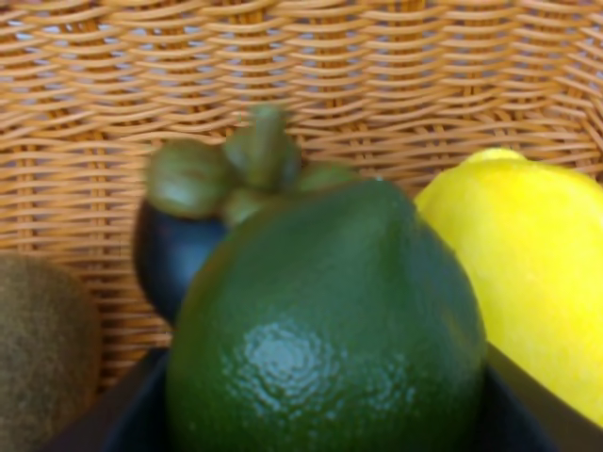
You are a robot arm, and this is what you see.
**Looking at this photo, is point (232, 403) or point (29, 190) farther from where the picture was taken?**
point (29, 190)

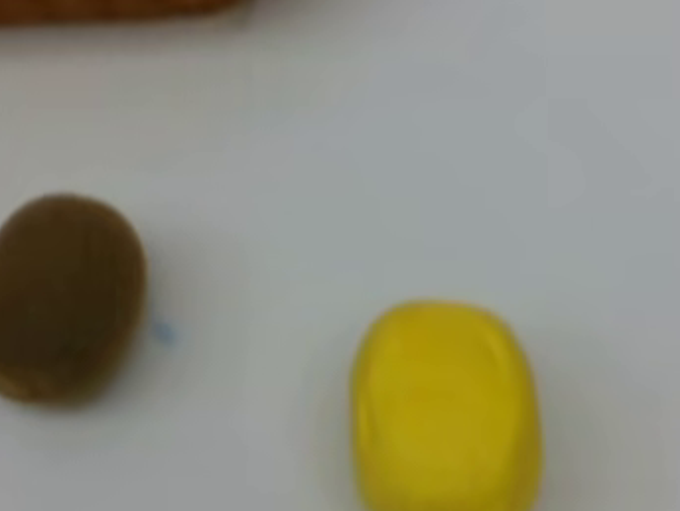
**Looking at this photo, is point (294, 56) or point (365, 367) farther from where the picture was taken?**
point (294, 56)

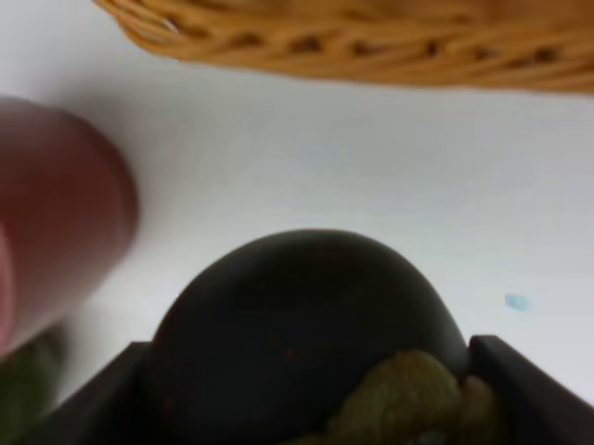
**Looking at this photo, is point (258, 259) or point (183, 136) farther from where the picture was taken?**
point (183, 136)

